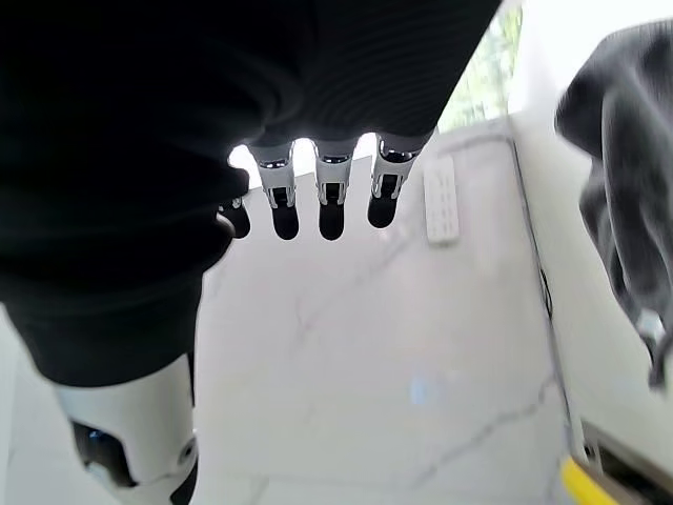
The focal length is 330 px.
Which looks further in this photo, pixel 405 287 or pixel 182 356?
pixel 405 287

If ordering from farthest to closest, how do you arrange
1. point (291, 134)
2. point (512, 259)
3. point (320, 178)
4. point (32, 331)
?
point (512, 259) → point (320, 178) → point (291, 134) → point (32, 331)

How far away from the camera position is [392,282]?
2.183ft

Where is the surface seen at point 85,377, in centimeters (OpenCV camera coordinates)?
(-4.3, 2.0, 6.1)

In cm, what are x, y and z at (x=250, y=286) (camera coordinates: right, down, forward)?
(-15.7, 4.0, 75.0)

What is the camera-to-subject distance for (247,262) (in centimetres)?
76.2

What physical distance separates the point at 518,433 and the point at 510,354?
0.13 m

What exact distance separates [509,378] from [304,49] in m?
0.64

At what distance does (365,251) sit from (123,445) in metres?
0.64

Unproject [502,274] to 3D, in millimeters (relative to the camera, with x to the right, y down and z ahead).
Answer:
(331, 9, 608)

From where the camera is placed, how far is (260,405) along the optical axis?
699 millimetres

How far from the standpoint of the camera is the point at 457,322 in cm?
61.6

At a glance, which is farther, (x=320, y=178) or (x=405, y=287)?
(x=405, y=287)

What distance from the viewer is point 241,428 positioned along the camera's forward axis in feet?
2.30

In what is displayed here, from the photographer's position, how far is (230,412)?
71.4 cm

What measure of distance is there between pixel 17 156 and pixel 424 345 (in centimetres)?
64.4

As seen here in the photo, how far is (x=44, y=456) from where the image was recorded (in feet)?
2.65

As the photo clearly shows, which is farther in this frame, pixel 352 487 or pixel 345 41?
pixel 352 487

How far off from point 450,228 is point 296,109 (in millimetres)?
629

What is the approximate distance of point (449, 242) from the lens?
64.6 cm

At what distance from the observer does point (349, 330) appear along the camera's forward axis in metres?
0.67

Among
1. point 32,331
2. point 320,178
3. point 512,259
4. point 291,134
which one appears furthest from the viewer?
point 512,259
